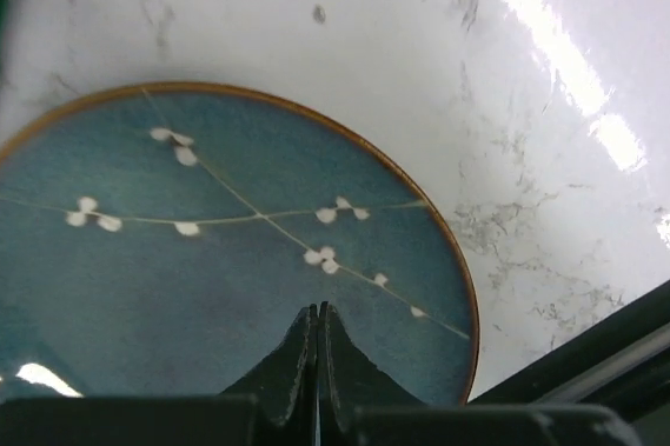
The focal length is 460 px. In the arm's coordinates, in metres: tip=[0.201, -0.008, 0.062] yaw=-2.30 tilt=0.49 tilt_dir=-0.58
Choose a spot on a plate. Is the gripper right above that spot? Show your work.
Plate: pixel (140, 245)
Where the gripper would land: (328, 263)
Gap right in the picture ≈ -0.078 m
Gap up in the picture ≈ 0.007 m
Picture right, in the arm's axes = (cos(yaw), sin(yaw)) = (cos(-2.30), sin(-2.30)) = (-0.666, -0.746)
Picture up, in the arm's axes = (-sin(yaw), cos(yaw)) = (0.746, -0.666)
Move = gap right · picture right + gap up · picture up = -0.078 · (-0.666, -0.746) + 0.007 · (0.746, -0.666) = (0.057, 0.054) m
Goal = tip + move = (0.201, -0.008) + (0.057, 0.054) = (0.258, 0.046) m
Length of the move = √(0.057² + 0.054²) = 0.079 m
Lined up (within 0.02 m)? 0.079 ≥ 0.02, so no
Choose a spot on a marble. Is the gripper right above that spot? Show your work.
Marble: pixel (530, 97)
Where the gripper would land: (328, 263)
Gap right in the picture ≈ 0.074 m
Gap up in the picture ≈ 0.064 m
Picture right, in the arm's axes = (cos(yaw), sin(yaw)) = (cos(-2.30), sin(-2.30)) = (-0.666, -0.746)
Picture up, in the arm's axes = (-sin(yaw), cos(yaw)) = (0.746, -0.666)
Move = gap right · picture right + gap up · picture up = 0.074 · (-0.666, -0.746) + 0.064 · (0.746, -0.666) = (-0.002, -0.098) m
Goal = tip + move = (0.201, -0.008) + (-0.002, -0.098) = (0.199, -0.106) m
Length of the move = √((-0.002)² + (-0.098)²) = 0.098 m
Lined up (within 0.02 m)? 0.098 ≥ 0.02, so no
